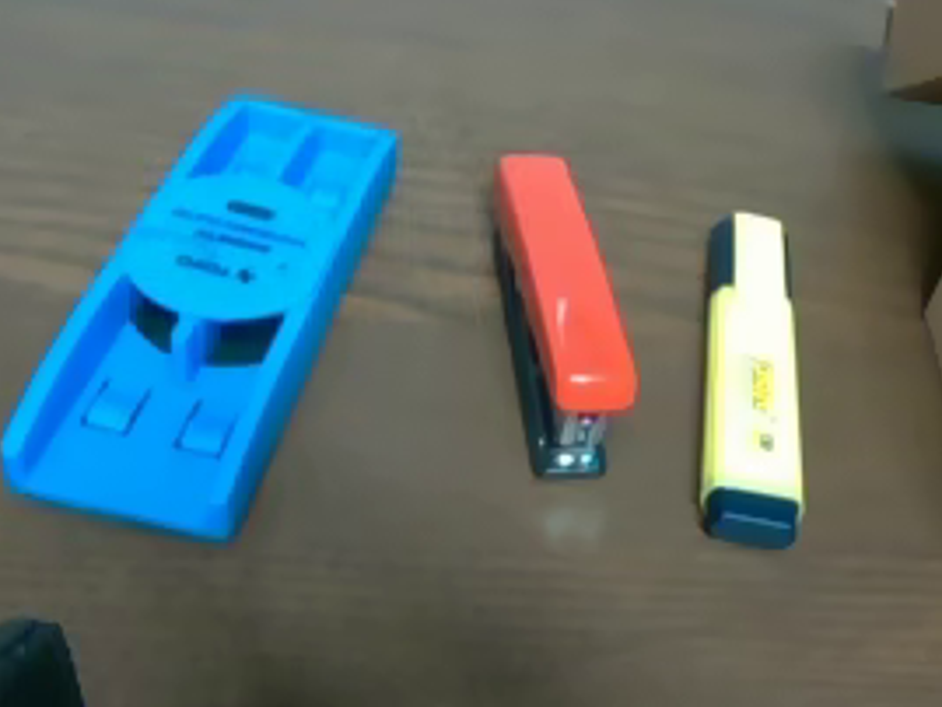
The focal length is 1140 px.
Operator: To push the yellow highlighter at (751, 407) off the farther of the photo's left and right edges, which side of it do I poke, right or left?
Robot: Right
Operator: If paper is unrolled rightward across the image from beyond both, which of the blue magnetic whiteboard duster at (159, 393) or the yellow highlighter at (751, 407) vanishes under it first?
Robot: The blue magnetic whiteboard duster
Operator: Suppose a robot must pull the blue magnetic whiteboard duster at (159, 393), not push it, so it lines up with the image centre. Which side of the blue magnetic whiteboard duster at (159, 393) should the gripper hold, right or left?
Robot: Right
